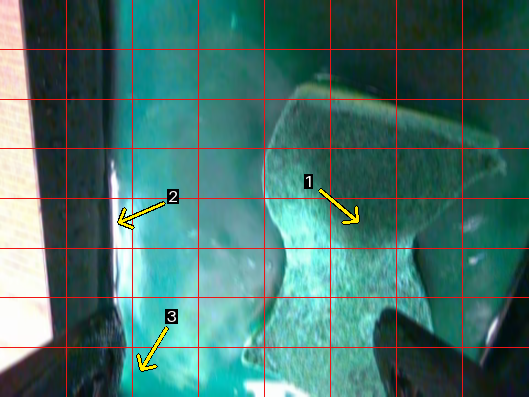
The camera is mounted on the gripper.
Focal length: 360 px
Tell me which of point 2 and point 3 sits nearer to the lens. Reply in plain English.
Point 2 is nearer.
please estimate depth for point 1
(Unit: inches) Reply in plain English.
Its depth is about 4.5 inches.
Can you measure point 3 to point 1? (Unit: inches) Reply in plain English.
That's roughly 6.4 inches.
